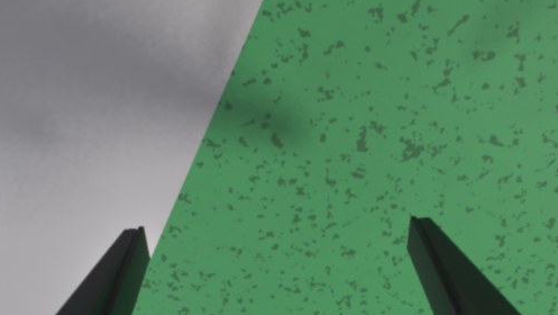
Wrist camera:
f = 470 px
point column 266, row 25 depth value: 11.6 cm
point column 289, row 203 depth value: 14.0 cm
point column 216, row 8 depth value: 11.4 cm
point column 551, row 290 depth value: 15.4 cm
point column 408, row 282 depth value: 15.3 cm
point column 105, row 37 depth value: 11.7 cm
